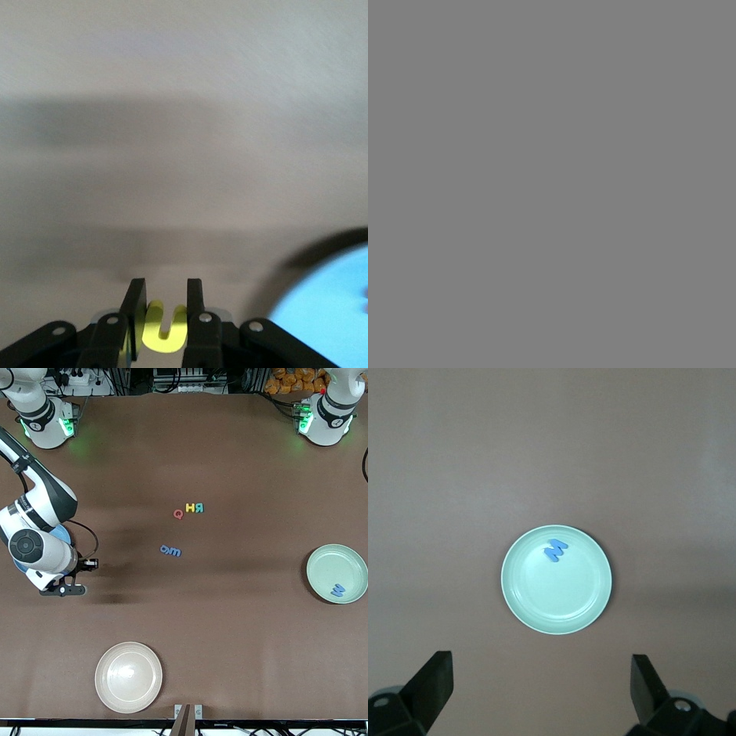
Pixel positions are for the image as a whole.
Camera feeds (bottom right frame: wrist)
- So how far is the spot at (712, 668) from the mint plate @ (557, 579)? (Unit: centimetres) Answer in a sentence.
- Taking depth into account, the spot at (712, 668) and the mint plate @ (557, 579) are 32.9 centimetres apart.
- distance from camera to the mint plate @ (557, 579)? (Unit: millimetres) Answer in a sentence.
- Measured from the camera, the mint plate @ (557, 579) is 562 millimetres away.
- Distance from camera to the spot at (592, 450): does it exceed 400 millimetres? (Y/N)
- Y
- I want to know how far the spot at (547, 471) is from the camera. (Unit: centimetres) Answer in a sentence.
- The spot at (547, 471) is at a depth of 55.4 centimetres.
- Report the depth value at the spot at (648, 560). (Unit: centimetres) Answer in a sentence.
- The camera is separated from the spot at (648, 560) by 54.2 centimetres.
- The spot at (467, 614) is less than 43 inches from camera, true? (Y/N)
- Y
